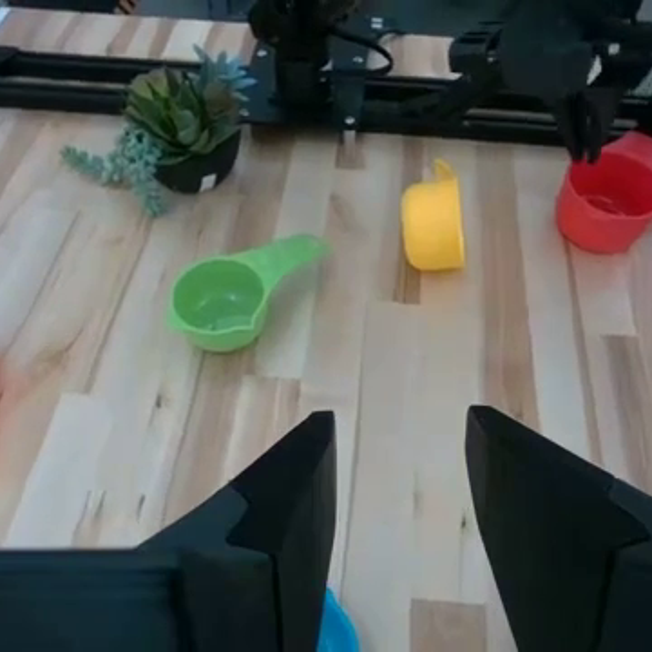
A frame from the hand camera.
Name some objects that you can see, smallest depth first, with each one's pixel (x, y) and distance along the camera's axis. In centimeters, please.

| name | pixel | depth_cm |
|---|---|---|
| yellow measuring cup | [431, 210] | 46.3 |
| green measuring cup | [220, 303] | 46.7 |
| potted succulent plant | [182, 133] | 47.9 |

